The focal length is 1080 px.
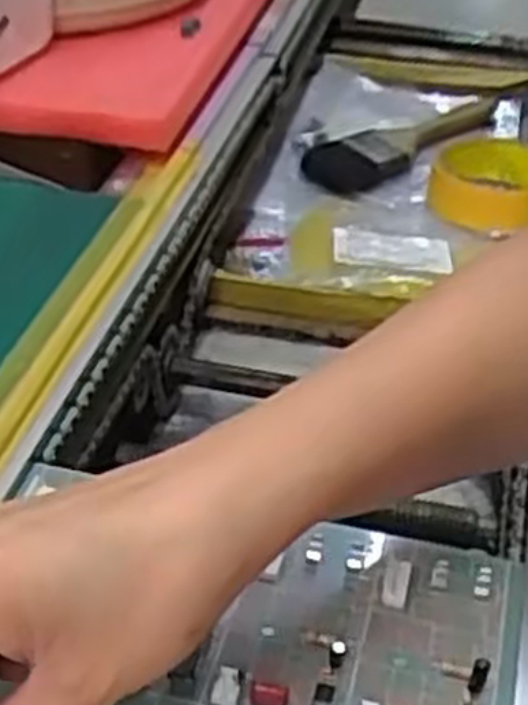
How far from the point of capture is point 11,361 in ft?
1.49

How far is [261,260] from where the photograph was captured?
0.71 meters

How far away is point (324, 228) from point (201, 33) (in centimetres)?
13.8

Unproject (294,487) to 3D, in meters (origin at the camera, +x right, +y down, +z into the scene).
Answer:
(0.008, 0.036, 0.293)

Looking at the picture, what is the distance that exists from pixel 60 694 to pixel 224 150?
16.96 inches

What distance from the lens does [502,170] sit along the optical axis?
807 millimetres

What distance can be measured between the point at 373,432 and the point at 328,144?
539 millimetres

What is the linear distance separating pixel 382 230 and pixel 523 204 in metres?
0.10

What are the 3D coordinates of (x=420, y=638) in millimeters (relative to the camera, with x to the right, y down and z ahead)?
(53, 96, 361)

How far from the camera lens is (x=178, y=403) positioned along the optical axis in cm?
61.8

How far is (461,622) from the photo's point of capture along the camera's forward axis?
36.8cm

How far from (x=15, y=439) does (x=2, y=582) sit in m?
0.17

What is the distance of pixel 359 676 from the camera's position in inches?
13.64

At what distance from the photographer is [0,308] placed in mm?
491

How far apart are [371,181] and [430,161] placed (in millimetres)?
44

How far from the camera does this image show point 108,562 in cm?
26.4

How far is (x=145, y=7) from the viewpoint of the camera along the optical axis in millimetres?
676

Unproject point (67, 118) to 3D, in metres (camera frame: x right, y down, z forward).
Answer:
(-0.104, -0.121, 0.597)
